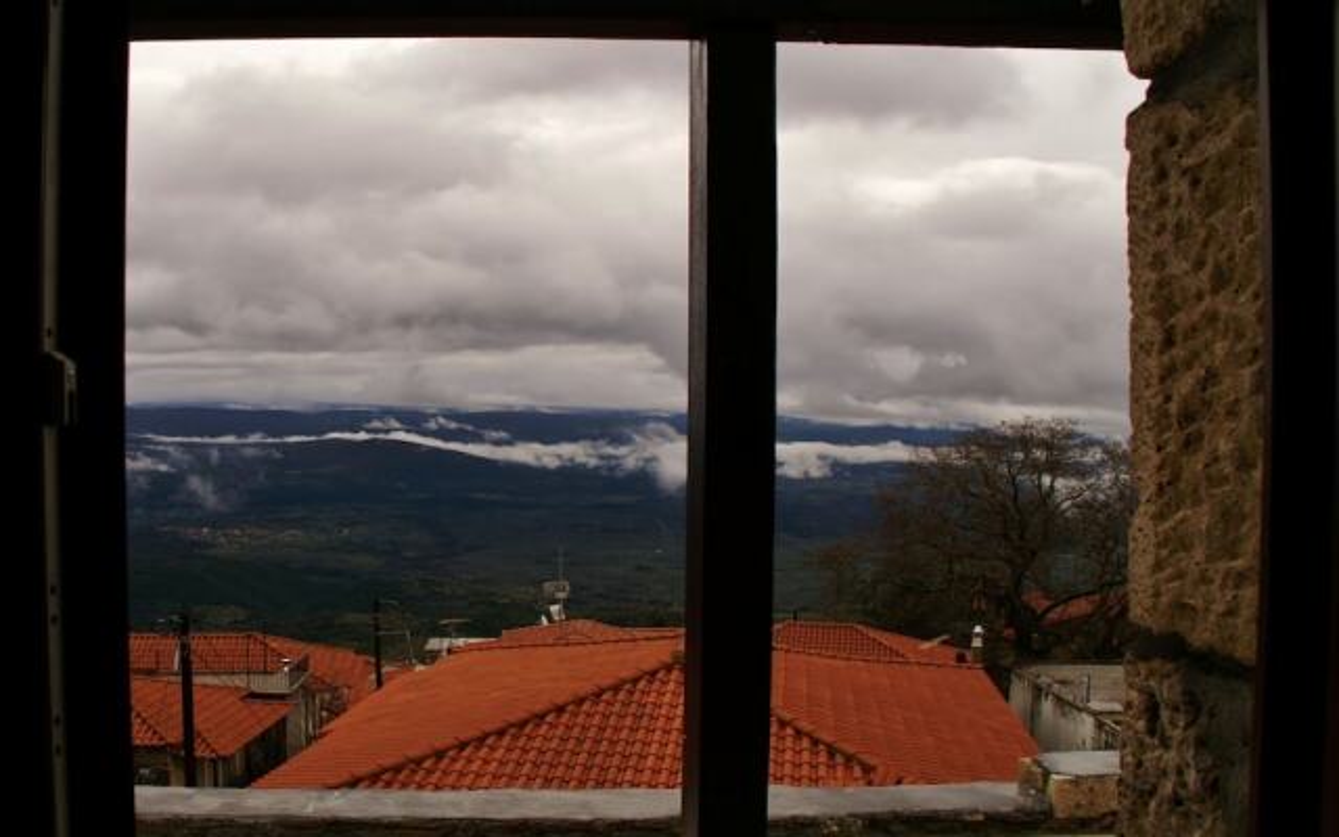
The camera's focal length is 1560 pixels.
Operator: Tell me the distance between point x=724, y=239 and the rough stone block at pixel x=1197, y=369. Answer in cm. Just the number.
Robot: 53
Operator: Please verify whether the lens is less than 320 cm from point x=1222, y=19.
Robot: Yes.
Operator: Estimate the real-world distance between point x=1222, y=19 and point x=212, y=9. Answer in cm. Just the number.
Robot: 111
